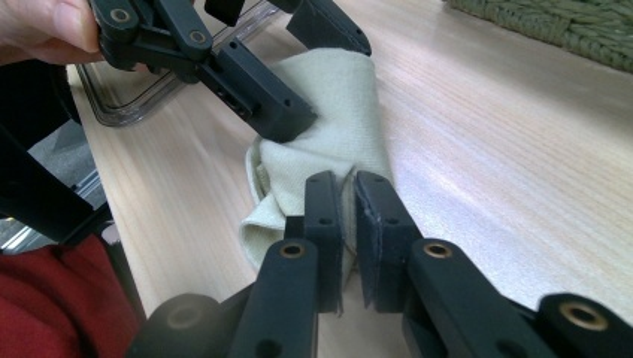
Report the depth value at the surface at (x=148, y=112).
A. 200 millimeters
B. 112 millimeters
A. 200 millimeters
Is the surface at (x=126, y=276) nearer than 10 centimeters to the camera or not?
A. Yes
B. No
B. No
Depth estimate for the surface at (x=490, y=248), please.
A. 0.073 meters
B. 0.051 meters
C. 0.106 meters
C. 0.106 meters
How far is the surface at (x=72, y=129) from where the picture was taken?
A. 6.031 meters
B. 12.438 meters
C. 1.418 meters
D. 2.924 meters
C. 1.418 meters
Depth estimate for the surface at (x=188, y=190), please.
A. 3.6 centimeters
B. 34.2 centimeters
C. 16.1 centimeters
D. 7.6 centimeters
C. 16.1 centimeters
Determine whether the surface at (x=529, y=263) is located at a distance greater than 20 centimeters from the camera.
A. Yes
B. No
B. No
